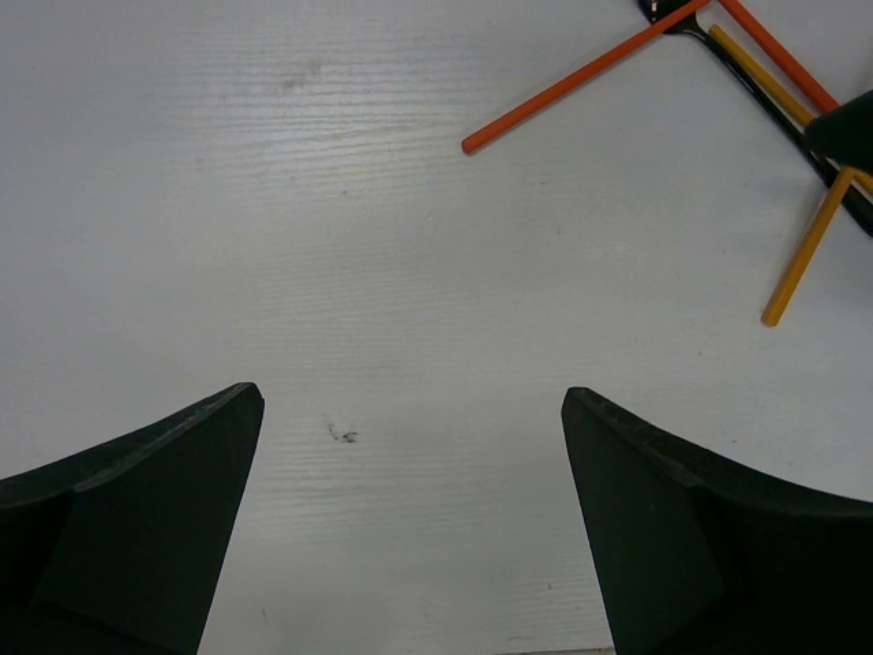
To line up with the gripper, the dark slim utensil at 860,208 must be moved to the left in this image.
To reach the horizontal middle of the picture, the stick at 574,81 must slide left.
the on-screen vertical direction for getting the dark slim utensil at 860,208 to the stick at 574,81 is up
